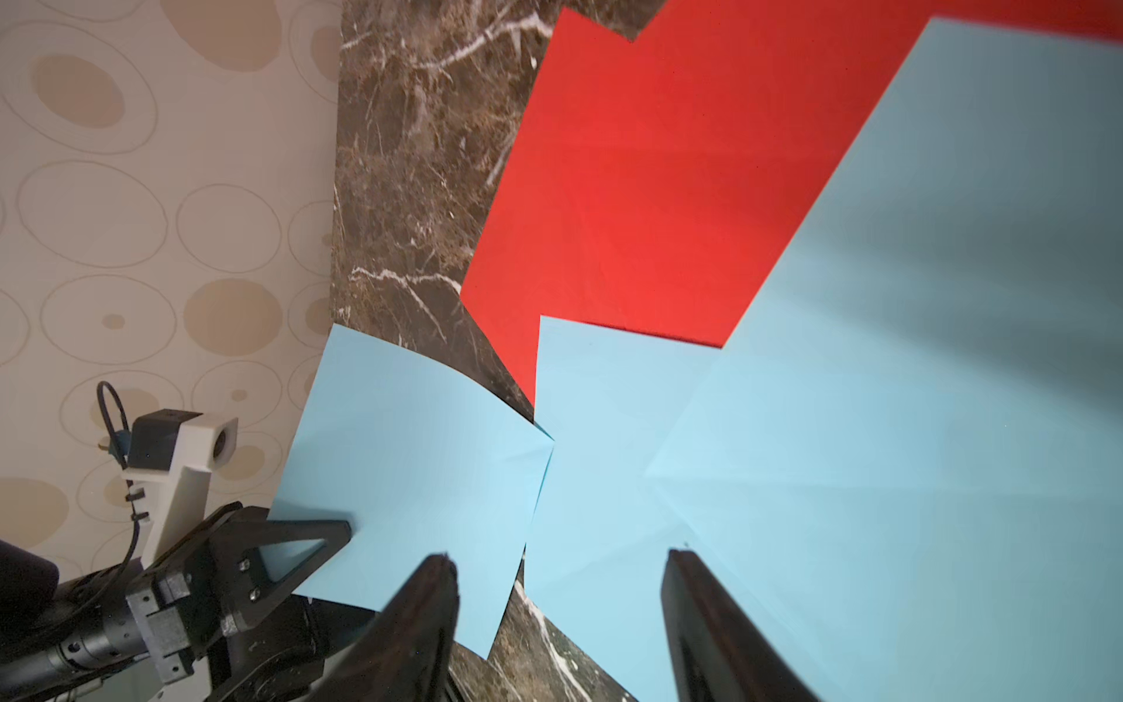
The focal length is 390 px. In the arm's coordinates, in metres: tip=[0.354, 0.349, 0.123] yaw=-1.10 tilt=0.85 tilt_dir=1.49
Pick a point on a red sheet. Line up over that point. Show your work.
Red sheet: at (684, 140)
Where the gripper would land: (733, 462)
Error right in the picture ≈ -0.023 m
Error up in the picture ≈ 0.134 m
Picture right, in the arm's axes = (cos(yaw), sin(yaw)) = (cos(-1.10), sin(-1.10)) = (0.454, -0.891)
Picture up, in the arm's axes = (-sin(yaw), cos(yaw)) = (0.891, 0.454)
Move = error right × picture right + error up × picture up = -0.023 × (0.454, -0.891) + 0.134 × (0.891, 0.454) = (0.109, 0.081) m
Target = tip + move = (0.354, 0.349) + (0.109, 0.081) = (0.463, 0.430) m
Distance to move = √(0.109² + 0.081²) = 0.136 m
Lined up already (within 0.02 m)? 0.136 ≥ 0.02, so no
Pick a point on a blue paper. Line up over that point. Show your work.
Blue paper: at (415, 459)
Where the gripper would land: (733, 462)
Error right in the picture ≈ -0.201 m
Error up in the picture ≈ -0.033 m
Picture right, in the arm's axes = (cos(yaw), sin(yaw)) = (cos(-1.10), sin(-1.10)) = (0.454, -0.891)
Picture up, in the arm's axes = (-sin(yaw), cos(yaw)) = (0.891, 0.454)
Move = error right × picture right + error up × picture up = -0.201 × (0.454, -0.891) + (-0.033) × (0.891, 0.454) = (-0.121, 0.164) m
Target = tip + move = (0.354, 0.349) + (-0.121, 0.164) = (0.233, 0.513) m
Distance to move = √((-0.121)² + 0.164²) = 0.204 m
Lined up already (within 0.02 m)? 0.204 ≥ 0.02, so no
